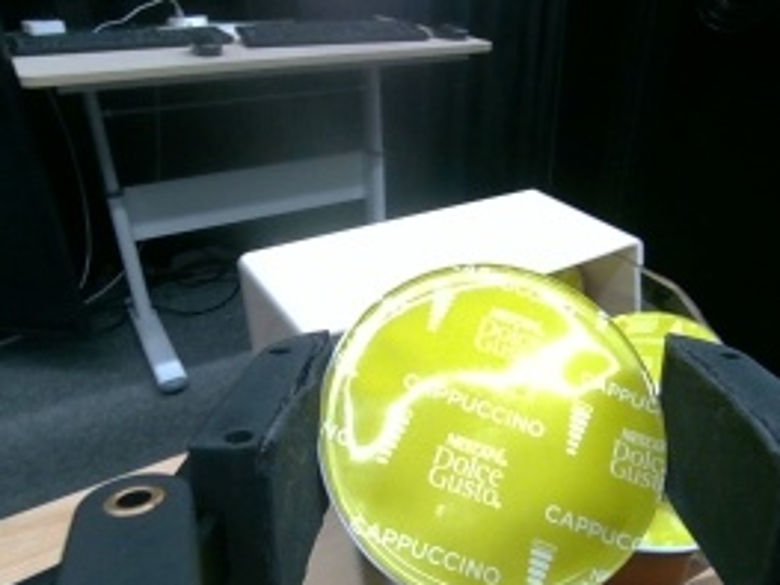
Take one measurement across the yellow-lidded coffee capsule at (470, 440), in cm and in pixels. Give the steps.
Physical size ~ 4.6 cm
Endpoints: (321, 440), (662, 440)
Size in pixels = 662 - 321 = 341 px
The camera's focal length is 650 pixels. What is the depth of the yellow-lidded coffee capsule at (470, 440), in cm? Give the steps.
Distance from the camera = focal length * physical size / size in pixels = 650 * 4.6 / 341 = 8.8 cm
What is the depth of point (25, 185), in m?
1.336
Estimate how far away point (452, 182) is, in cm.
230.9
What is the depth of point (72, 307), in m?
1.523
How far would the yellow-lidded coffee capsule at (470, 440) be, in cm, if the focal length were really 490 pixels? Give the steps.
Distance from the camera = focal length * physical size / size in pixels = 490 * 4.6 / 341 = 6.6 cm
